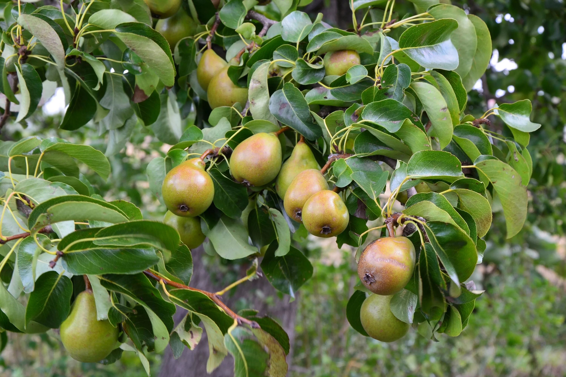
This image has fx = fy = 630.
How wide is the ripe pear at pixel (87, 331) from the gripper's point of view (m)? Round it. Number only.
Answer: 0.06
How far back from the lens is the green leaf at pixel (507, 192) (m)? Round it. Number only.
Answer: 0.73
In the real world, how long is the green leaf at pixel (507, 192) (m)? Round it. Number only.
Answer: 0.09
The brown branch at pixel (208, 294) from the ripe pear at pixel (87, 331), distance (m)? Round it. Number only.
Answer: 0.14
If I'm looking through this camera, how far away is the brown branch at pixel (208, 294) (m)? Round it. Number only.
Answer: 0.66
